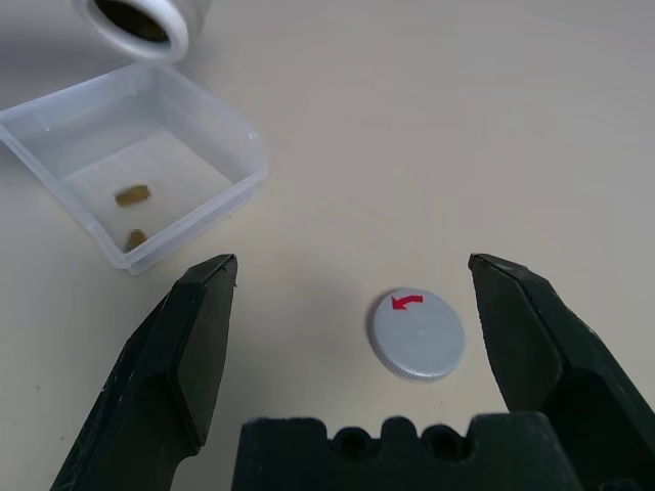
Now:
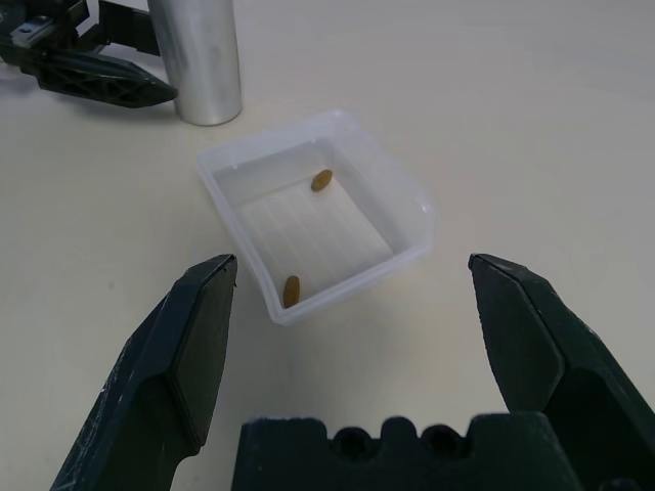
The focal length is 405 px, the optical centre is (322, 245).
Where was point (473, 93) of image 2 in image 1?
[296, 27]
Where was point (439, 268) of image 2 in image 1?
[280, 189]
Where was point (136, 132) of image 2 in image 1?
out of view
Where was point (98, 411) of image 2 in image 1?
on the gripper
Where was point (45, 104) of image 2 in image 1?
out of view
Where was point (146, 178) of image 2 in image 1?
out of view
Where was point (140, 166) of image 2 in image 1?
out of view
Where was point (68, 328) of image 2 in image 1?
out of view
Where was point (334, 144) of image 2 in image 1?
[156, 93]
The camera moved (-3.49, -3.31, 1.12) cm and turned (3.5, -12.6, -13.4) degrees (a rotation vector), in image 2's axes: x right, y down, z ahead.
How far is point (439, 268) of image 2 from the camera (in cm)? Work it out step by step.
In image 1: (280, 189)
Lens distortion: small
Corrected for the turn = (280, 189) rotated by (-3.5, 12.6, 13.4) degrees = (380, 216)
Parallax in x = 380 − 439 = -59 px
Pixels from centre = 380 − 322 = 58 px
Depth = (focal length × move right − pixels from centre × move ahead) ÷ parallax = (405 × (-3.49) − 58 × 1.12) ÷ (-59) = (-1413.45 − 64.96) ÷ (-59) = -1478.41 ÷ (-59) = 25.1 cm
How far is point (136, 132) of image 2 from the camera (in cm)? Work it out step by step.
In image 1: out of view, so can't triangulate
Estimated depth ≈ 31.3 cm
